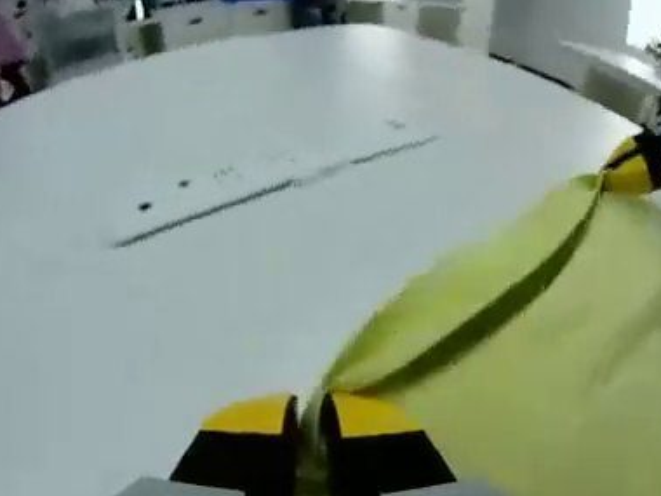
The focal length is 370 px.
distance from camera to the spot at (131, 147): 29 cm
lens-to-spot at (348, 214) distance: 23 cm
the spot at (348, 214) to the spot at (131, 147) straight line: 22 cm
greater camera distance (the spot at (500, 7), the spot at (402, 268)): The spot at (500, 7)
the spot at (529, 167) distance from the spot at (592, 375): 21 cm
camera range to the spot at (573, 28): 321 cm
the spot at (573, 28) distance from the spot at (402, 268): 502 cm
the spot at (529, 167) camera range: 29 cm
